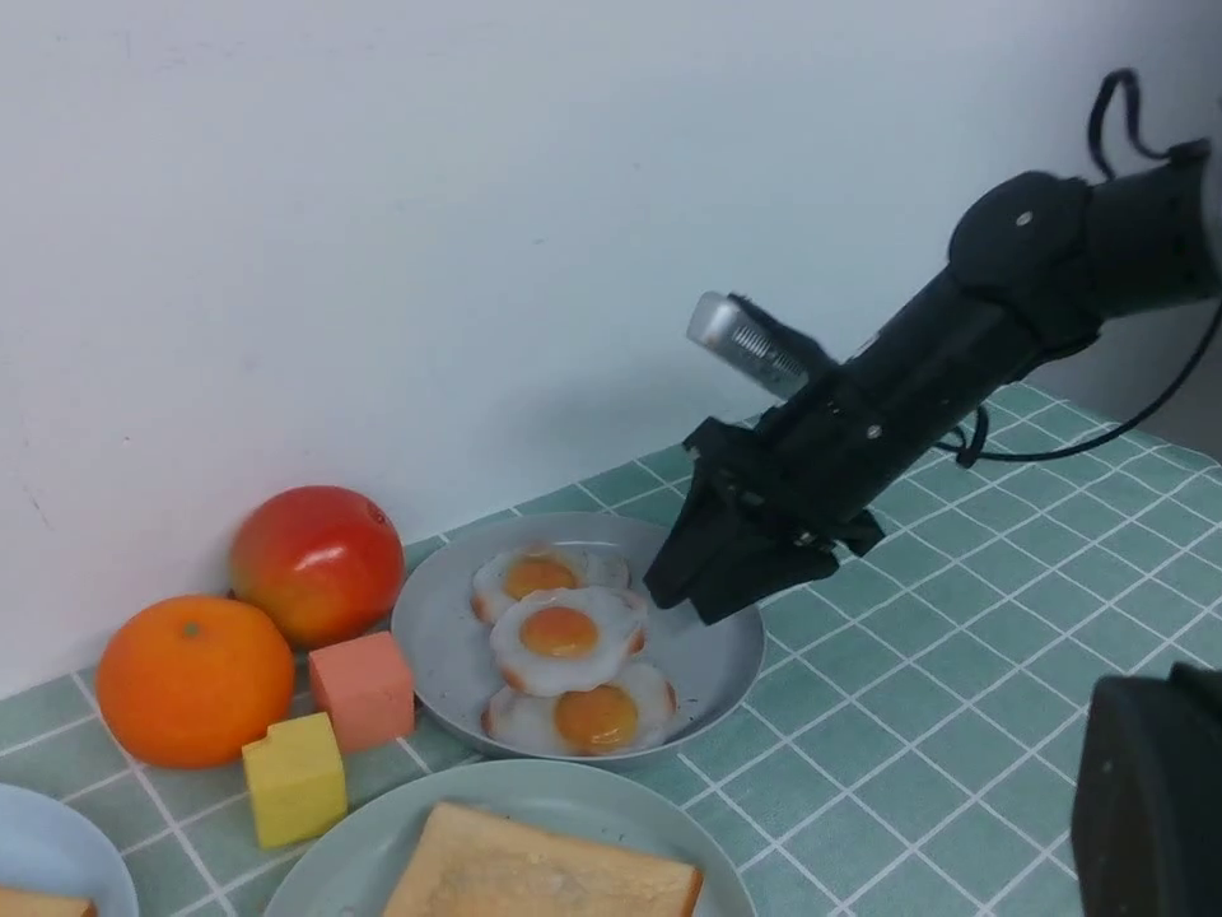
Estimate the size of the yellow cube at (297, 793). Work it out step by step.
Actual size ≈ 4.8 cm
Edge pixels: (281, 722), (308, 837)
Size in pixels = √((308 - 281)² + (837 - 722)²) = 118 px
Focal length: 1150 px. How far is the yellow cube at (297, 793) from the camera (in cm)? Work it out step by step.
Distance from the camera = focal length × actual size / size in pixels = 1150 × 4.8 / 118 = 46.8 cm
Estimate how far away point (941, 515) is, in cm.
77.5
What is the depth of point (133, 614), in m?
0.55
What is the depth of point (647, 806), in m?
0.51
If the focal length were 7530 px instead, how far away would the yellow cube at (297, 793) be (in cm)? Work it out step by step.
Distance from the camera = focal length × actual size / size in pixels = 7530 × 4.8 / 118 = 306.3 cm
